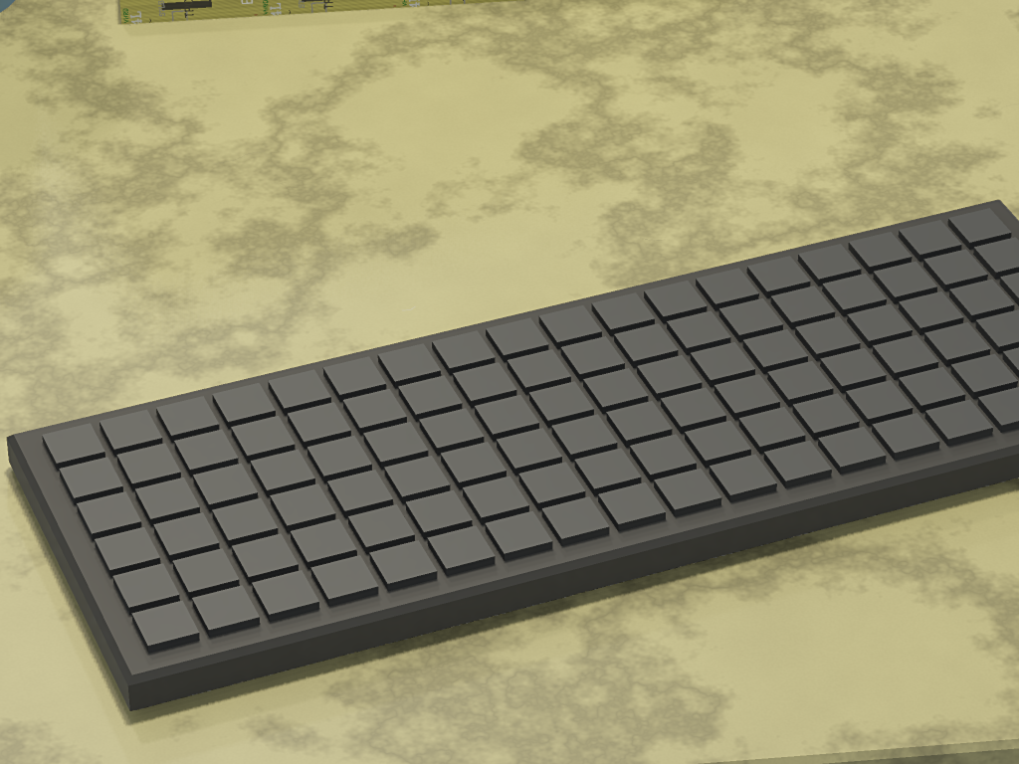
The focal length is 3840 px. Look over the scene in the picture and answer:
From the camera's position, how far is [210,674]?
1.142 m

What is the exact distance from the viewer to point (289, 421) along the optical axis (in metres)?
1.230

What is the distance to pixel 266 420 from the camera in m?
1.227

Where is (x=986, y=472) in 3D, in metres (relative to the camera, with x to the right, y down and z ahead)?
(0.152, 0.029, 1.219)

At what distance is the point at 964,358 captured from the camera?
1255 mm

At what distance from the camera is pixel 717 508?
119.5 centimetres

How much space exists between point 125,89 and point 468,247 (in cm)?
16.4

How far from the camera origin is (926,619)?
117.4cm

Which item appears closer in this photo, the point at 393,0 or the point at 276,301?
the point at 276,301

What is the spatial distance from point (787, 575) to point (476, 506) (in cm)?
9.9

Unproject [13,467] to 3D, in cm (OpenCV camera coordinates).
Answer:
(-15.9, 2.7, 122.9)

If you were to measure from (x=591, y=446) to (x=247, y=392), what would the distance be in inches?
4.50

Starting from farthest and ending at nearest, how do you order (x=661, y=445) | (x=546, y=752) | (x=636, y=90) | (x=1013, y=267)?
(x=636, y=90), (x=1013, y=267), (x=661, y=445), (x=546, y=752)

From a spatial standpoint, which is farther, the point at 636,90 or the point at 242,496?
the point at 636,90

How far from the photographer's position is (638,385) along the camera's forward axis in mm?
1241

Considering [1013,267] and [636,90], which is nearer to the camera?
[1013,267]

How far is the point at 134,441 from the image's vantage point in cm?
121.8

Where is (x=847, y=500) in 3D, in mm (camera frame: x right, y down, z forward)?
(106, 37, 1203)

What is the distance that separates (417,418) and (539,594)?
8.6cm

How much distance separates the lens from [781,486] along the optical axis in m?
1.203

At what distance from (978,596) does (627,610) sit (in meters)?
0.109

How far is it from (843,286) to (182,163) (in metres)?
0.251

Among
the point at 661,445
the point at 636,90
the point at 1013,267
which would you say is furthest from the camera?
the point at 636,90
